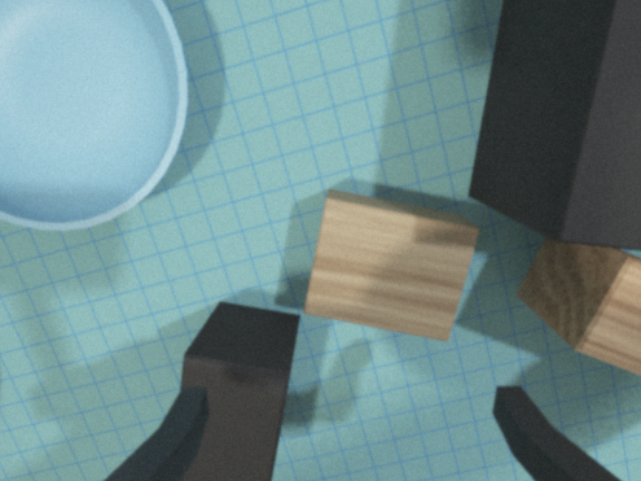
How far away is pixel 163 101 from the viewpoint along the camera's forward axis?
0.191m

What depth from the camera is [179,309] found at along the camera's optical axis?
222 mm

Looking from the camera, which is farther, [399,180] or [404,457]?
[404,457]

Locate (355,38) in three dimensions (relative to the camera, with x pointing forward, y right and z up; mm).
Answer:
(191, 14, 83)

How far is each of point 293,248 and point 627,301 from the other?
0.425 feet

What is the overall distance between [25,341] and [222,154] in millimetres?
137

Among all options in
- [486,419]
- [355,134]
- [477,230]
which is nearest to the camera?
[477,230]

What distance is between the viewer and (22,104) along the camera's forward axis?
19.8 cm

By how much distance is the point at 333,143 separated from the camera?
20.1cm

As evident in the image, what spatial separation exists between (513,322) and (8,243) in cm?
23.9

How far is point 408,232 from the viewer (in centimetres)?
17.9

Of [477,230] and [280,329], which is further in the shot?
[280,329]

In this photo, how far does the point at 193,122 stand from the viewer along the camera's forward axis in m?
0.201

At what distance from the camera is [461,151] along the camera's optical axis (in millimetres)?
200

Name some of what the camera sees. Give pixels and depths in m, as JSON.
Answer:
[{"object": "bowl", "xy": [80, 104], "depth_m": 0.197}, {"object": "box", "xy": [571, 118], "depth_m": 0.120}, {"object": "block", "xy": [390, 265], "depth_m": 0.182}]

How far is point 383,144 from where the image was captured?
20.1 cm

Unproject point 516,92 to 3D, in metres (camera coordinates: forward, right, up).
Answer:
(0.161, 0.068, 0.051)

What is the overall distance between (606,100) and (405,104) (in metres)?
0.093
